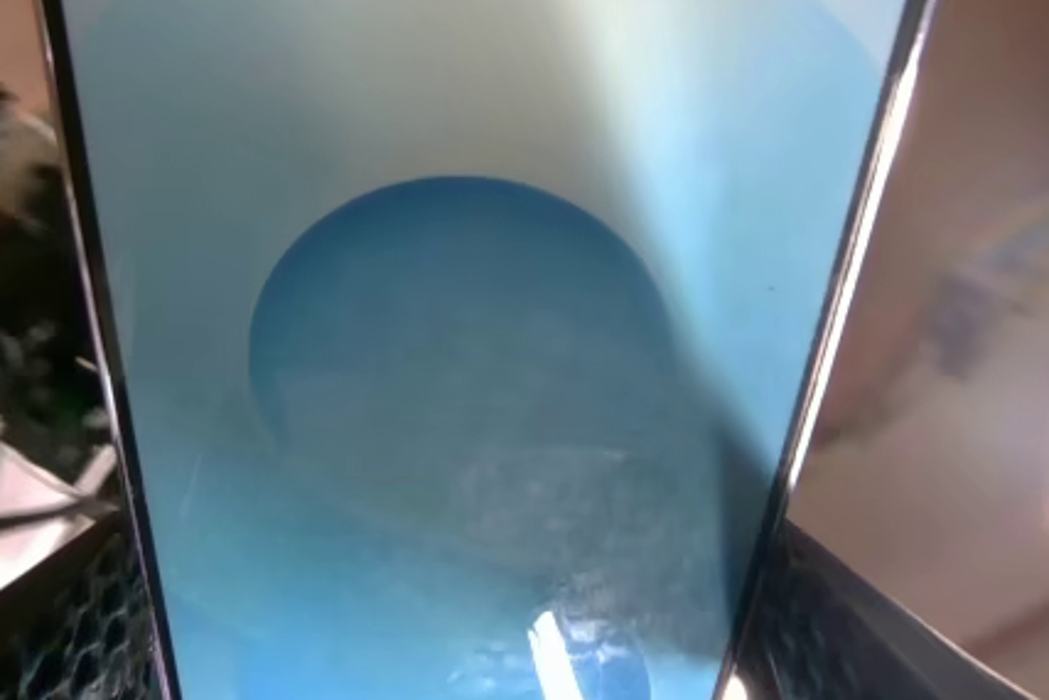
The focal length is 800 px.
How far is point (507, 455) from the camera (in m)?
0.08
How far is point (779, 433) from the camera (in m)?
0.08
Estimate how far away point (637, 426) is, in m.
0.08
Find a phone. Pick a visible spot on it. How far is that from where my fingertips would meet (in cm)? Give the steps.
Where the fingertips would meet: at (441, 552), depth ≈ 9.5 cm
Phone: at (482, 79), depth ≈ 6.7 cm
Ahead = object depth - fingertip depth = 6.7 - 9.5 = -2.8 cm
Right of the fingertips ≈ 0.4 cm
Down from the fingertips ≈ -5.0 cm
Straight-line distance = √(ahead² + right² + down²) = √((-2.8)² + 0.4² + (-5.0)²) = 5.7 cm
